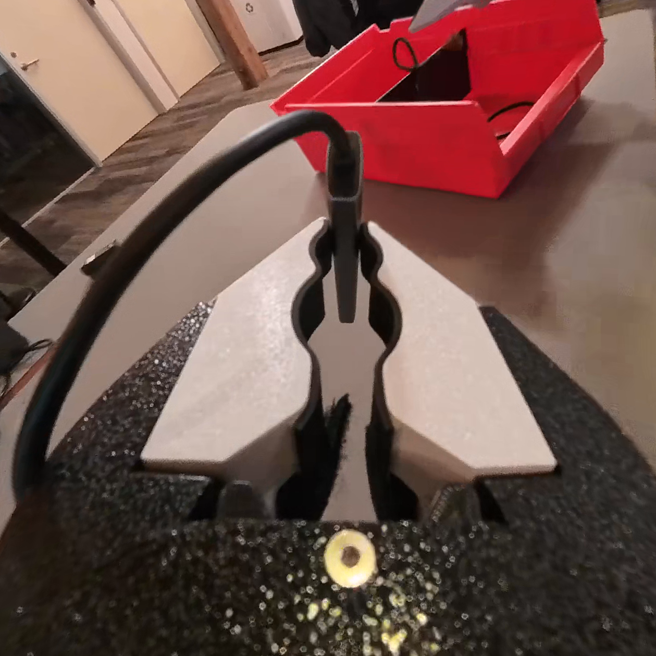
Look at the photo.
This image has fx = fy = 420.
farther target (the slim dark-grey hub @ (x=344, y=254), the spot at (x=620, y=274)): spot at (x=620, y=274)
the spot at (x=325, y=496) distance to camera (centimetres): 27
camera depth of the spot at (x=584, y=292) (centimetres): 28
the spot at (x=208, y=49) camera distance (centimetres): 459
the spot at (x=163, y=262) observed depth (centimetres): 55
